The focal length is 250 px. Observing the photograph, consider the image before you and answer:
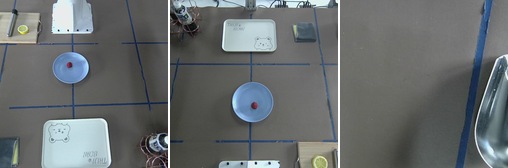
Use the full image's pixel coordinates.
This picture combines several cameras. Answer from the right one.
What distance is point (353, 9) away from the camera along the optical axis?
0.34 meters

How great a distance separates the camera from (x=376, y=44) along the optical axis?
0.34 metres

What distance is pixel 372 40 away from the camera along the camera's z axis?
33.8cm

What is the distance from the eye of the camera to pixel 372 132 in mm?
342

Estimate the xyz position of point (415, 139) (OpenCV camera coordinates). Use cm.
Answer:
(-1.1, 7.4, 34.0)

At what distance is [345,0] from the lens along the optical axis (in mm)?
337

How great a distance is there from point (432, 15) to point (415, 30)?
3.1 cm

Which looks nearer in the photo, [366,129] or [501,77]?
[501,77]

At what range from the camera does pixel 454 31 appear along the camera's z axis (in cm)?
33.3

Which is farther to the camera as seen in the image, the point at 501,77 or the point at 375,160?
the point at 375,160

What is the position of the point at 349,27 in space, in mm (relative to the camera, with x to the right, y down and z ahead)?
(-102, -77, 338)

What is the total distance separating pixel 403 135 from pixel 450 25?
0.16m

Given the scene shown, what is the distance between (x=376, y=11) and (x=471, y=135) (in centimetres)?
20.9

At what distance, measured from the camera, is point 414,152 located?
341 millimetres

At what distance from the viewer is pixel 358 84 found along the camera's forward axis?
0.34 metres

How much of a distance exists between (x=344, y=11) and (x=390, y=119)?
6.34 inches

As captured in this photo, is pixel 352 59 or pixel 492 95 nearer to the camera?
pixel 492 95

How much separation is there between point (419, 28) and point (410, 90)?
0.08 m

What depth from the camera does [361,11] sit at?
1.105 ft

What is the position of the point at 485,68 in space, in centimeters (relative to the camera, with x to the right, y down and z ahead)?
(8.1, -2.1, 33.3)

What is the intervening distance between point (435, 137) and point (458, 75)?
88mm
